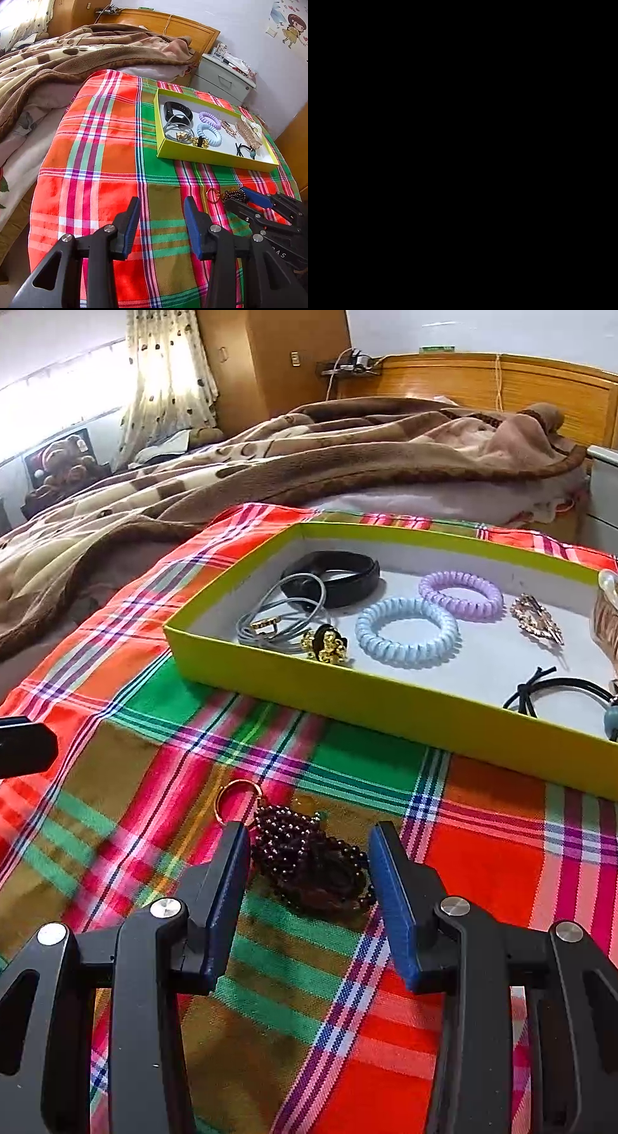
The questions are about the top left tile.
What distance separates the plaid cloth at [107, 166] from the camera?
around 0.165 metres
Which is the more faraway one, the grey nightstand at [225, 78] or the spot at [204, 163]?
the grey nightstand at [225, 78]
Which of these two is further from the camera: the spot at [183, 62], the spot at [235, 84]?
the spot at [235, 84]
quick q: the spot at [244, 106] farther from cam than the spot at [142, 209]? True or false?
true
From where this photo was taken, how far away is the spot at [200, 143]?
around 0.222 metres
